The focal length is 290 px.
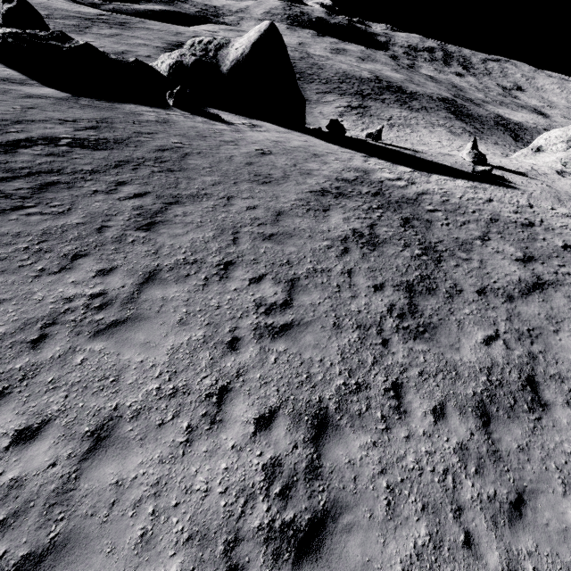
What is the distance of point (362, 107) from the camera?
2141 inches

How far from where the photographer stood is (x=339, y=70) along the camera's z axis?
222ft

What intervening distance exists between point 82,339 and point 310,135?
21.7 metres

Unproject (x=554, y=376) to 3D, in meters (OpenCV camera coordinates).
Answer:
(7.72, 2.60, 8.20)

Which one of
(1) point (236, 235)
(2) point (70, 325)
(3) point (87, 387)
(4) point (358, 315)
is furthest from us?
(1) point (236, 235)

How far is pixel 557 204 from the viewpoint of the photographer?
19078mm

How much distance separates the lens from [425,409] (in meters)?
6.69

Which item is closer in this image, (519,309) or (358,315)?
(358,315)

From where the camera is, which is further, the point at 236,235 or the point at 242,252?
the point at 236,235

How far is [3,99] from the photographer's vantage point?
534 inches

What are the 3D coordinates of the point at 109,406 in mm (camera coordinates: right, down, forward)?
(-3380, 2319, 5477)

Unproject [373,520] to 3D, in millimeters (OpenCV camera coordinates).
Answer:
(1531, 4095, 4973)

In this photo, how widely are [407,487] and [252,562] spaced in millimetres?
3045

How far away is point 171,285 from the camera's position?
7.92 m

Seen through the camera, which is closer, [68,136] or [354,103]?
[68,136]

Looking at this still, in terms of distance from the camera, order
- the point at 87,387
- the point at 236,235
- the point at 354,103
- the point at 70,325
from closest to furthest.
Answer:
the point at 87,387 < the point at 70,325 < the point at 236,235 < the point at 354,103

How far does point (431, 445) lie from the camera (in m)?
6.10

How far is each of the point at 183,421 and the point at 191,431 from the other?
10.0 inches

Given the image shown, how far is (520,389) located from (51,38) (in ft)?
105

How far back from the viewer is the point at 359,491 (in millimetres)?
5250

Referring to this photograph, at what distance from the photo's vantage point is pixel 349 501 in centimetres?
510

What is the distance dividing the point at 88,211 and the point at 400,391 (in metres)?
10.8

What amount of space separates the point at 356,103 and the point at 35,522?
6674cm
